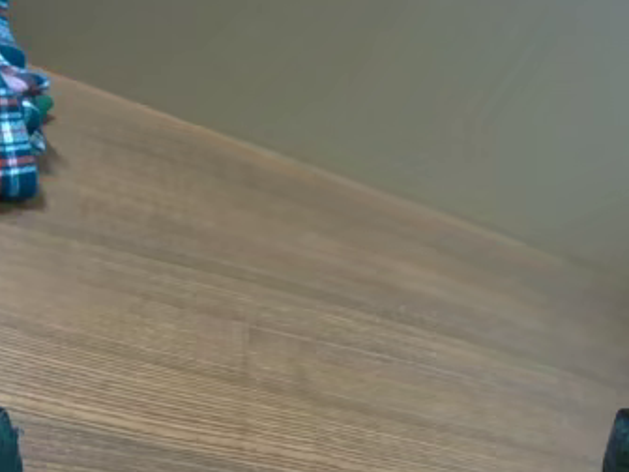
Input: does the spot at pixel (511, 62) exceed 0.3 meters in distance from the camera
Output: Yep
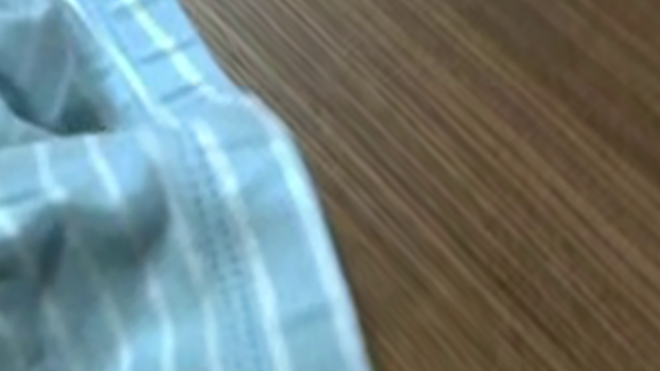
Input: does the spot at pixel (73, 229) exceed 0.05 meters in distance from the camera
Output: Yep
